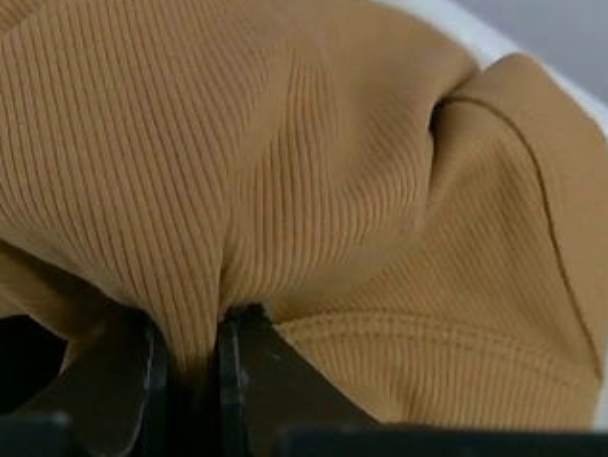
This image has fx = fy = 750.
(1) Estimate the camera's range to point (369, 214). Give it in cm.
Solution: 11.7 cm.
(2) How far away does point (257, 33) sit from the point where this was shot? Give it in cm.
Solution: 12.1 cm.
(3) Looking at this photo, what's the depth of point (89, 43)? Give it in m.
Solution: 0.112 m.
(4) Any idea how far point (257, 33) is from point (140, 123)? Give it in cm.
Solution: 2.7 cm.
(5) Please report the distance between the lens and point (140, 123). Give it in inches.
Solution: 4.2 in.
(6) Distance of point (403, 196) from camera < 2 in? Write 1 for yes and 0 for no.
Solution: 0
